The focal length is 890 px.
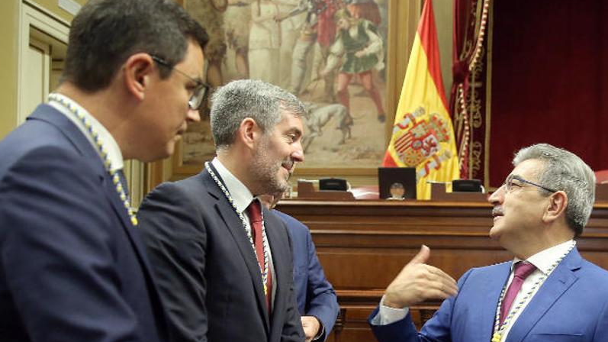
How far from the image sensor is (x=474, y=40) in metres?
8.90

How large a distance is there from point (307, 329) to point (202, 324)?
138 centimetres

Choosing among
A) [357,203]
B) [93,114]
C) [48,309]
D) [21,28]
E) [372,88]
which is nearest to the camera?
[48,309]

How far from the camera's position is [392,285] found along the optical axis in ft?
9.50

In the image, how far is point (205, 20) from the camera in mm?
9960

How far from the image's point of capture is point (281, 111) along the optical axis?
9.26 feet

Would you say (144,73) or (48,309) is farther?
(144,73)

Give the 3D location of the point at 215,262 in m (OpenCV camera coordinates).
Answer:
(-0.23, 0.24, 2.34)

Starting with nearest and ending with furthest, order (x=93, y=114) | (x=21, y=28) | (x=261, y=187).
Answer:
1. (x=93, y=114)
2. (x=261, y=187)
3. (x=21, y=28)

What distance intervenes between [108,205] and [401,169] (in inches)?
224

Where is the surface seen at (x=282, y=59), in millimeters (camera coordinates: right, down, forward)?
(-236, -1234, 9815)

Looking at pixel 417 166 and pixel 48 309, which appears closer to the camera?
pixel 48 309

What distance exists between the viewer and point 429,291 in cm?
279

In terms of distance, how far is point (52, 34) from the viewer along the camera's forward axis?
8116 mm

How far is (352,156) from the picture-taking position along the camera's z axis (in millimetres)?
9636

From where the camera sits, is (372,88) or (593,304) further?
(372,88)

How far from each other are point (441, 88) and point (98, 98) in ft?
25.3

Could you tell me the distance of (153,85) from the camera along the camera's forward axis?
154 centimetres

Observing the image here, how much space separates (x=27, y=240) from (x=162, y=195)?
1.05 m

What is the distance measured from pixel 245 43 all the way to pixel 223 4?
512mm

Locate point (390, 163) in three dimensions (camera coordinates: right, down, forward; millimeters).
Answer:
(837, -70, 8552)

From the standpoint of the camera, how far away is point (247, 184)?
2.70 metres

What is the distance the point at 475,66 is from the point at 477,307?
6707 mm
